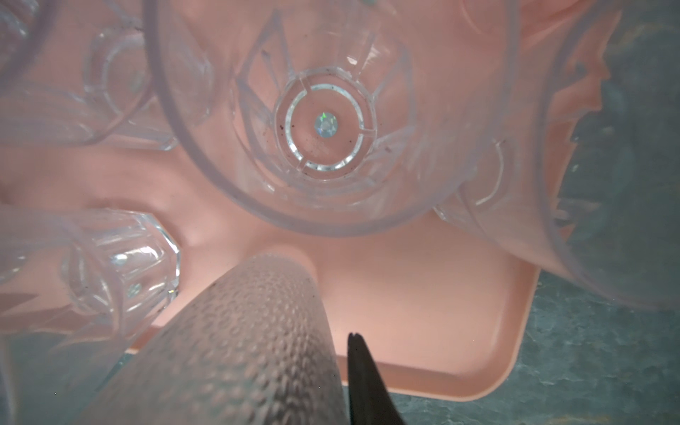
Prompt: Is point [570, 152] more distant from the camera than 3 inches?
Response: yep

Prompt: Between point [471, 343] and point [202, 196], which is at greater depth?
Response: That would be point [471, 343].

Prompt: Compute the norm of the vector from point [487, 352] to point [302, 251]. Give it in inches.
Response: Just about 6 inches.

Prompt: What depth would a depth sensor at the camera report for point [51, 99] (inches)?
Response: It's 5 inches away.

